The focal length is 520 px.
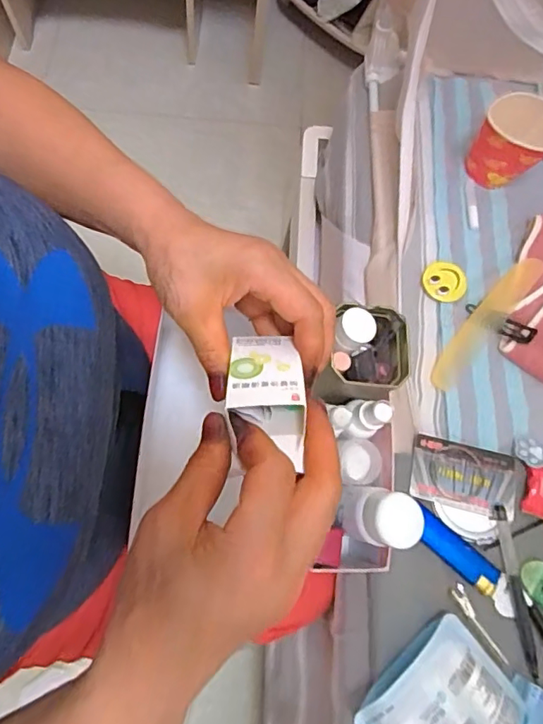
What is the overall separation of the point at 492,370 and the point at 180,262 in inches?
13.58

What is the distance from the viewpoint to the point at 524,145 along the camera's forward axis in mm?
482

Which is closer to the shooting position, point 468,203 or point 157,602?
point 157,602

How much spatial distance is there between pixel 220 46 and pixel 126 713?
1.294m

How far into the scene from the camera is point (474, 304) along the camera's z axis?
0.524 metres

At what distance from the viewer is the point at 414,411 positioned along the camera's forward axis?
50.2 cm

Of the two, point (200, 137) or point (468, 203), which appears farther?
point (200, 137)

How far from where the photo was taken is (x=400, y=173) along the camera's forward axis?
1.755ft

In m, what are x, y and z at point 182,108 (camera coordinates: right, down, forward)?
(-0.215, -0.619, 1.173)

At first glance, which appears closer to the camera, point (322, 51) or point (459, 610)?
point (459, 610)

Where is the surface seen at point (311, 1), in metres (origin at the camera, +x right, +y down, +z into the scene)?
(0.095, -0.843, 1.102)

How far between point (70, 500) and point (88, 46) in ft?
4.114

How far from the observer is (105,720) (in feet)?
0.761

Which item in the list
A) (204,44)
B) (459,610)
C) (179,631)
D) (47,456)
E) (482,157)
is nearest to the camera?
(179,631)

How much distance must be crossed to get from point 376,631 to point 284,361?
0.280 meters

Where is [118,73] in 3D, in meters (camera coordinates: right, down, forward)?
(-0.376, -0.708, 1.159)

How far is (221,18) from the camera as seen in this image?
1145 mm

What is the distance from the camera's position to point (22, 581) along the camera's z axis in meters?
0.249

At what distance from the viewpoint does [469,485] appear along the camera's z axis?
480 mm

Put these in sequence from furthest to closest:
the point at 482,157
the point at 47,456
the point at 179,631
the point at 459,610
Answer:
the point at 482,157 → the point at 459,610 → the point at 47,456 → the point at 179,631

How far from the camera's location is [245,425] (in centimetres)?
27.1

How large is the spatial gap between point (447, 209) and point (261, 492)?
0.413 meters

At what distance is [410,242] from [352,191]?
11.1cm
